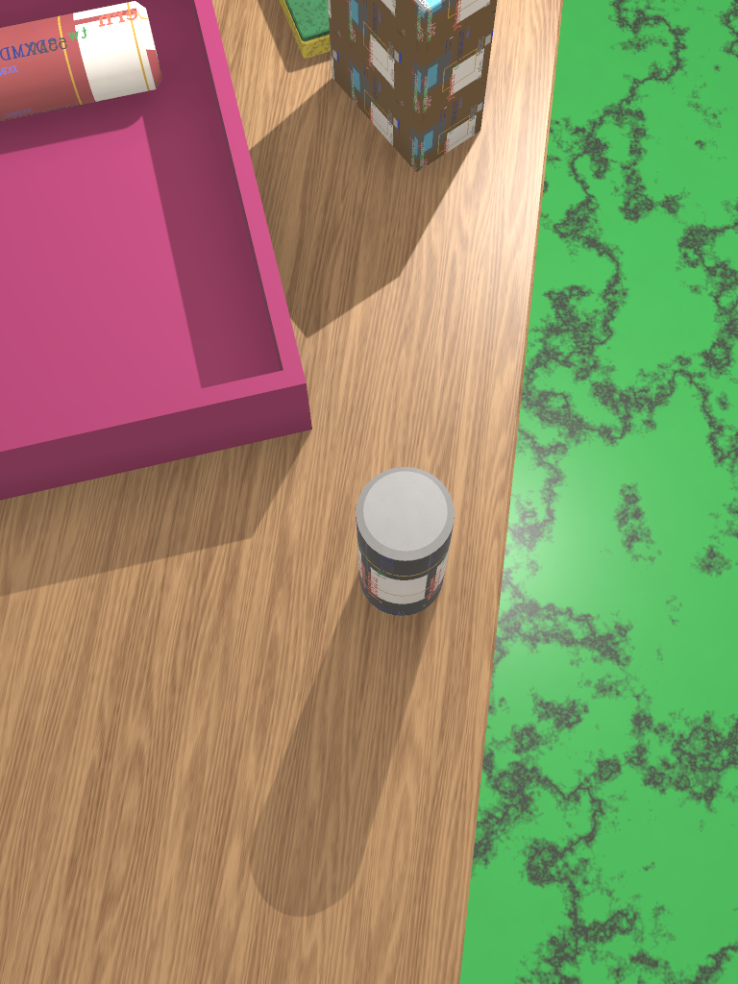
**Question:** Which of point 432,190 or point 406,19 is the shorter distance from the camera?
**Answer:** point 406,19

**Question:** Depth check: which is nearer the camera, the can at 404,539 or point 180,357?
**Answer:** can at 404,539

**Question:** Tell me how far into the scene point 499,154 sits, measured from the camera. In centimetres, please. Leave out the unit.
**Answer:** 90.8

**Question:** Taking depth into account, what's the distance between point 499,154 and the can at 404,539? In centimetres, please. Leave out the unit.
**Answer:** 36.2

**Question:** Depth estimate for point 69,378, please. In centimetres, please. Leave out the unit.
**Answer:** 85.0

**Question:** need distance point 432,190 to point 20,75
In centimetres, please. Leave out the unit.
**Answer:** 29.3

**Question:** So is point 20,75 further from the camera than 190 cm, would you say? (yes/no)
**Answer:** no

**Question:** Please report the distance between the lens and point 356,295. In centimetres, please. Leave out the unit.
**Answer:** 87.2

